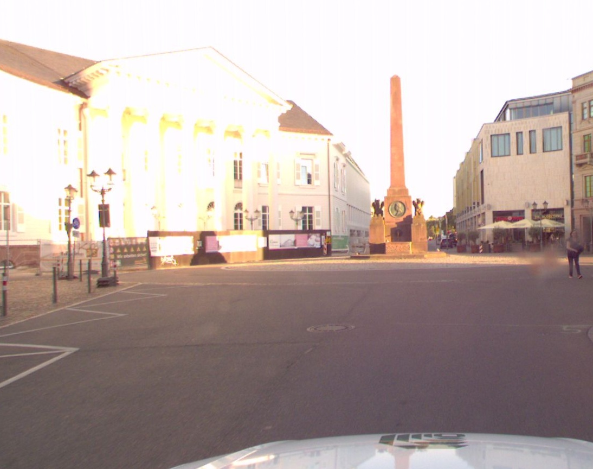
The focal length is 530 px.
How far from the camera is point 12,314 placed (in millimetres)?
13670

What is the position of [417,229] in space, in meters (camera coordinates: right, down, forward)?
(7.56, -0.26, 31.77)

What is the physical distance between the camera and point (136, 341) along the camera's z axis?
8792mm

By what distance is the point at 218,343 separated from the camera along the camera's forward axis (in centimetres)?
809

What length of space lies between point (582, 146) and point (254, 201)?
110 ft

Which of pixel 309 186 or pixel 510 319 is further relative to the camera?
pixel 309 186

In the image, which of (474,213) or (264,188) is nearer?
(264,188)

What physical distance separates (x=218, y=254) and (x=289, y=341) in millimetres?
36289

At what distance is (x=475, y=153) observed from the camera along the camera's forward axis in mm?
61472

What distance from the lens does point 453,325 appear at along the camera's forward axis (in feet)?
27.4

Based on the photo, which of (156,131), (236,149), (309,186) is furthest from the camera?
(309,186)

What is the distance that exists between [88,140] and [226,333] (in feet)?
135

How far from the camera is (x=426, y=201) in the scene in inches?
1300

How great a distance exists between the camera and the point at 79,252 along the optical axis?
110 feet

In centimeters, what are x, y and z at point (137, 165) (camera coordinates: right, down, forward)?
(-1270, -578, 4860)

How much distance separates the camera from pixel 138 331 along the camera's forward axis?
9.81m

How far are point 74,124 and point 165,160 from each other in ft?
24.1

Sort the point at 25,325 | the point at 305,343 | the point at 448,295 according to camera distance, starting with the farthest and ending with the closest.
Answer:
the point at 448,295
the point at 25,325
the point at 305,343

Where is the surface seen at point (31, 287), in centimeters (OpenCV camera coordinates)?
(-979, 201, 2310)

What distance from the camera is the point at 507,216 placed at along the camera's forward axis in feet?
180

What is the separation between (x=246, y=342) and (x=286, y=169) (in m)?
51.6

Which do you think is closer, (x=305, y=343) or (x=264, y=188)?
(x=305, y=343)

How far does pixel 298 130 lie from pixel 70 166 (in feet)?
75.1
